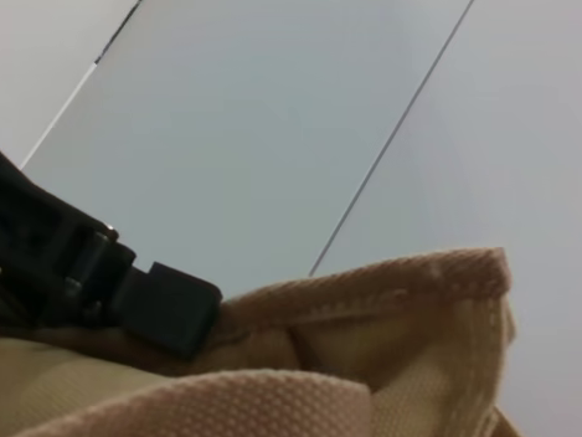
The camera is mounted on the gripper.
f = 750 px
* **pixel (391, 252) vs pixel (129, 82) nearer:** pixel (391, 252)
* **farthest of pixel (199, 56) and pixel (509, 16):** pixel (199, 56)
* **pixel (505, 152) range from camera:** 63 centimeters
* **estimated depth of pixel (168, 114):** 80 centimeters
